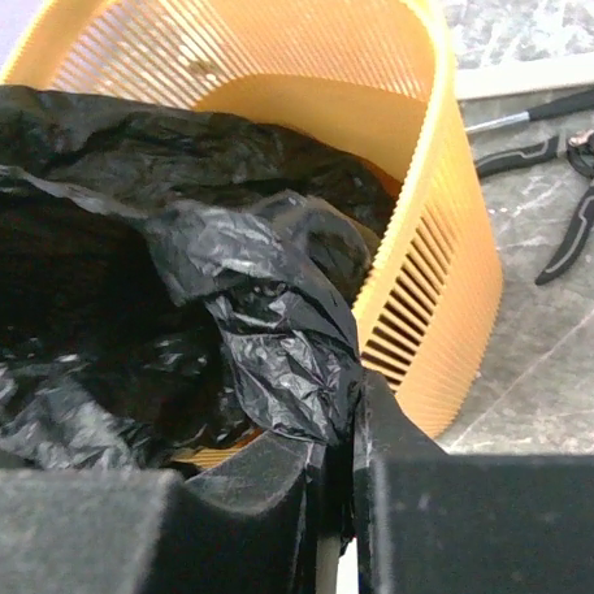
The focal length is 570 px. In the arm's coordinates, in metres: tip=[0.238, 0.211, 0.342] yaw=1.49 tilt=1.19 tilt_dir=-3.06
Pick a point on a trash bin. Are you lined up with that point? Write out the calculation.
Trash bin: at (330, 68)
Spot straight below the gripper: (354, 380)
Offset right in the image ≈ -0.071 m
Offset up in the image ≈ 0.208 m
Image right, in the arm's axes = (cos(yaw), sin(yaw)) = (cos(1.49), sin(1.49)) = (0.081, 0.997)
Image up, in the arm's axes = (-sin(yaw), cos(yaw)) = (-0.997, 0.081)
Move = offset right * image right + offset up * image up = -0.071 * (0.081, 0.997) + 0.208 * (-0.997, 0.081) = (-0.213, -0.054) m
New position = tip + move = (0.238, 0.211) + (-0.213, -0.054) = (0.025, 0.157) m
Length of the move = sqrt((-0.213)^2 + (-0.054)^2) = 0.220 m
Lined up (within 0.02 m)? 0.220 >= 0.02, so no
